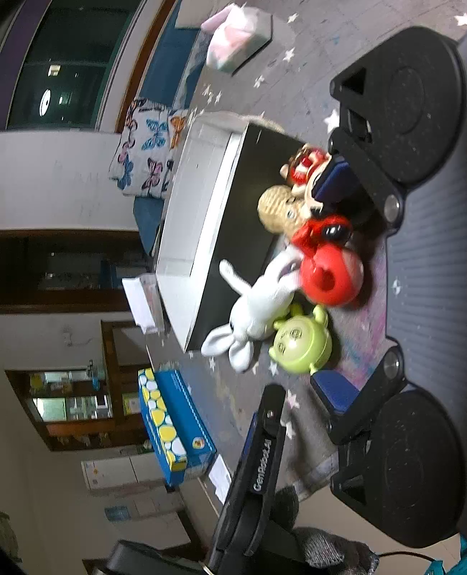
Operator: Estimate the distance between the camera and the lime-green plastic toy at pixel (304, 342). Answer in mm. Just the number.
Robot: 204
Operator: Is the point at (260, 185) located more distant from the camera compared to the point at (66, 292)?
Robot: no
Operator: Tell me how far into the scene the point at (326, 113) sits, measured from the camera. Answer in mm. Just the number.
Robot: 215
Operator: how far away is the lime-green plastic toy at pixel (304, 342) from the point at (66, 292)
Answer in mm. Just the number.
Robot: 2815
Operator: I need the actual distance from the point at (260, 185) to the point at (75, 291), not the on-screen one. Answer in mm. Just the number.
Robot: 2764
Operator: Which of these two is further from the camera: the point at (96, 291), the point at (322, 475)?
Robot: point at (96, 291)
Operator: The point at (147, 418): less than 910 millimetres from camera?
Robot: yes
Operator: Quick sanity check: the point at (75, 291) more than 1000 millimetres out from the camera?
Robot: yes
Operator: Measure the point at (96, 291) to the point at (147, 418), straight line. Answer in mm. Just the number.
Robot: 2408
